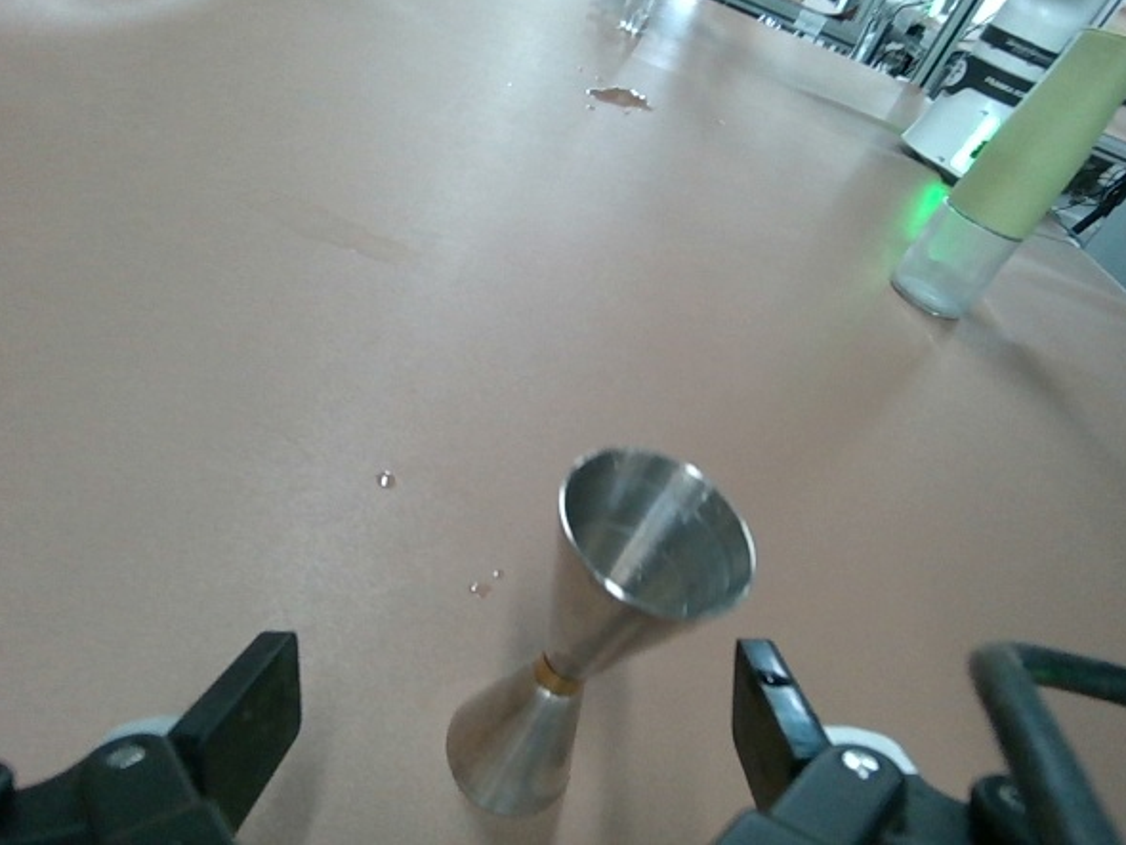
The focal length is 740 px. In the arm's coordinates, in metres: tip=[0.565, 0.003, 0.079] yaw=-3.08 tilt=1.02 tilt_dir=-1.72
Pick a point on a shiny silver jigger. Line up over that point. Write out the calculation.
Shiny silver jigger: at (657, 557)
Spot straight below the gripper: (438, 827)
Error right in the picture ≈ 0.032 m
Error up in the picture ≈ 0.031 m
Picture right, in the arm's axes = (cos(yaw), sin(yaw)) = (cos(-3.08), sin(-3.08)) = (-0.998, -0.062)
Picture up, in the arm's axes = (-sin(yaw), cos(yaw)) = (0.062, -0.998)
Move = error right * picture right + error up * picture up = 0.032 * (-0.998, -0.062) + 0.031 * (0.062, -0.998) = (-0.030, -0.033) m
Target = tip + move = (0.565, 0.003) + (-0.030, -0.033) = (0.535, -0.030) m
Distance to move = sqrt((-0.030)^2 + (-0.033)^2) = 0.045 m
Lined up before moving (within 0.02 m)? 0.045 >= 0.02, so no
